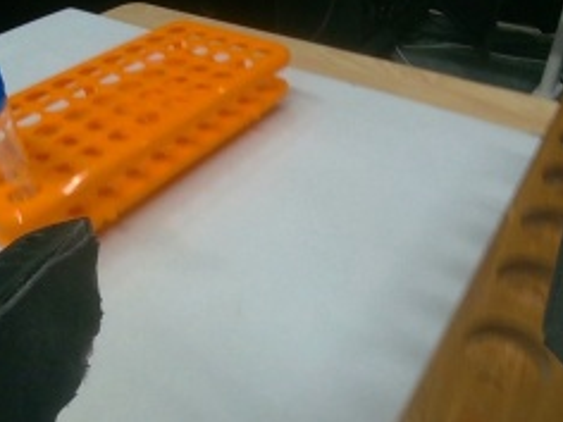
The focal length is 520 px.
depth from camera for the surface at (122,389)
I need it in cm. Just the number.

23.2

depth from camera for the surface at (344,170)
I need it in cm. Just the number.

35.3

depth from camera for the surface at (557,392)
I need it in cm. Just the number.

13.3

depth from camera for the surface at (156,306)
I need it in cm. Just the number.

26.9

